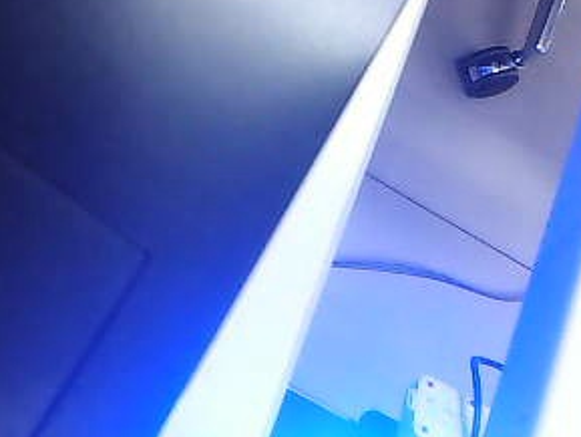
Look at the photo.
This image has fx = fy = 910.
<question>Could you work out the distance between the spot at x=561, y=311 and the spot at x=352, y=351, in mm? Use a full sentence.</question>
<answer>The distance separating the spot at x=561, y=311 and the spot at x=352, y=351 is roughly 834 millimetres.</answer>
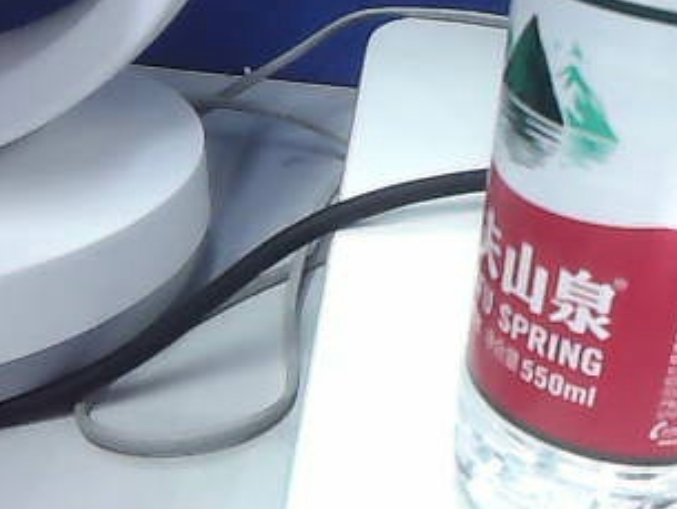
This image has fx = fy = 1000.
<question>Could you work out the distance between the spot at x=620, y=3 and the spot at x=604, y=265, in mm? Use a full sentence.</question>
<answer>The distance separating the spot at x=620, y=3 and the spot at x=604, y=265 is roughly 40 millimetres.</answer>
